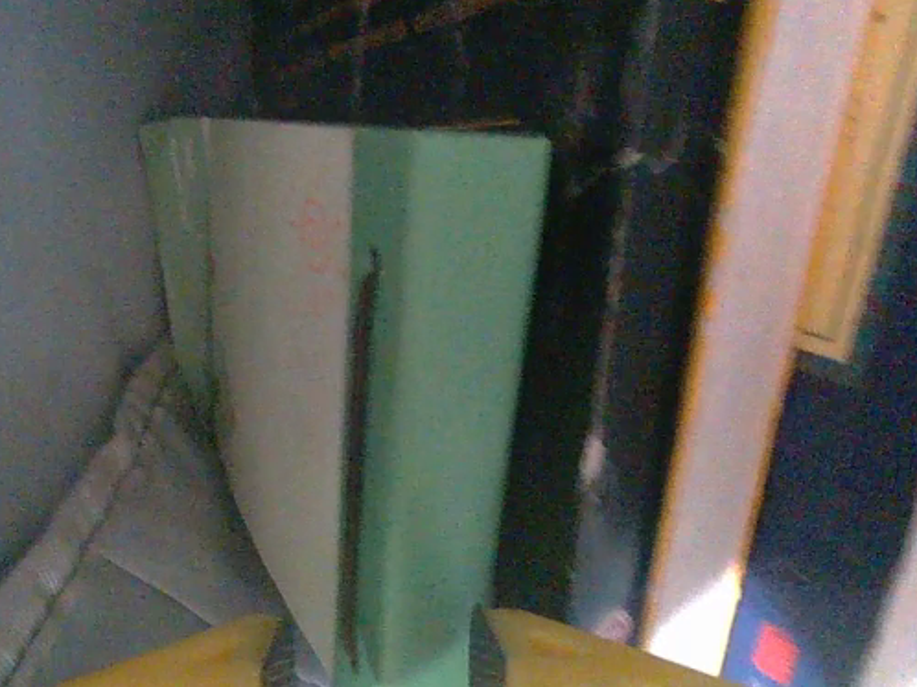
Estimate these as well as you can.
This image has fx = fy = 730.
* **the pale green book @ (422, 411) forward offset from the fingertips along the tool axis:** 0.7 centimetres
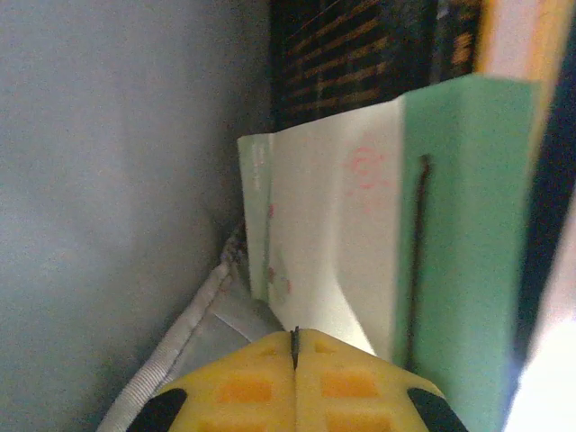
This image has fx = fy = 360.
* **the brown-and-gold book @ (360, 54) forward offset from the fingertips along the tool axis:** 7.0 centimetres
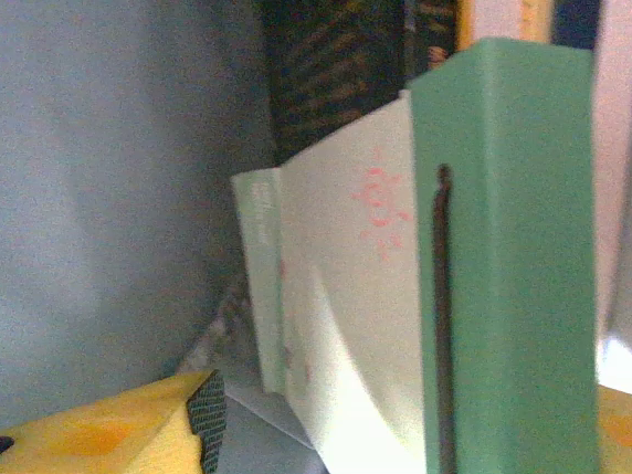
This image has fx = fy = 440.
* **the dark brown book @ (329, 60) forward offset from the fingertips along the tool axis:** 8.6 centimetres
